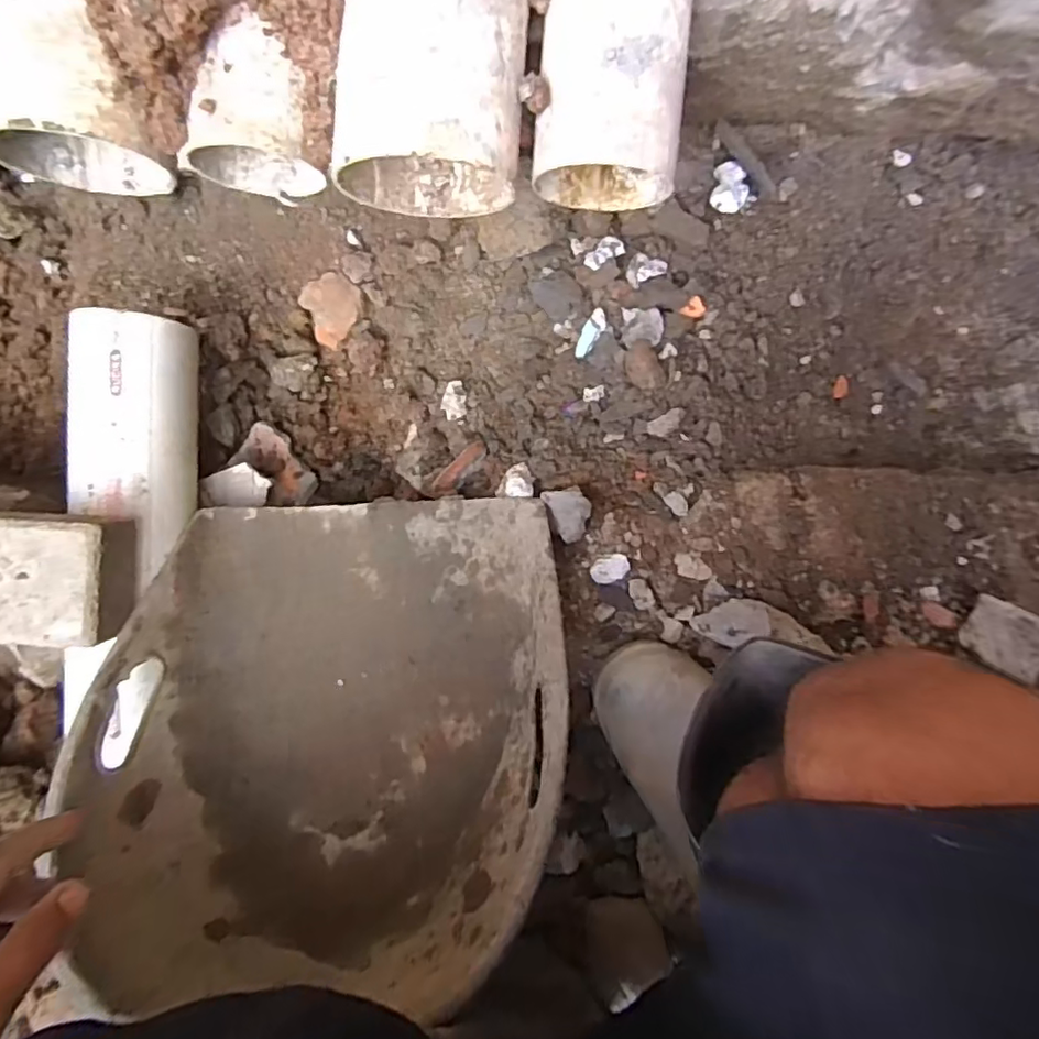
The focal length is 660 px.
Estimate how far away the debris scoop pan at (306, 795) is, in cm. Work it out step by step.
Edge pixels: (53, 769), (566, 769)
True span ≈ 41.5 cm
Span in the image = 566 − 53 = 513 px
Distance from the camera = focal length × true span ÷ span in the image = 660 × 41.5 ÷ 513 = 53.4 cm
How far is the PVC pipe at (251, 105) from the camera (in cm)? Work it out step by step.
Edge pixels: (247, 8), (247, 194)
True span ≈ 12.3 cm
Span in the image = 194 − 8 = 186 px
Distance from the camera = focal length × true span ÷ span in the image = 660 × 12.3 ÷ 186 = 43.6 cm
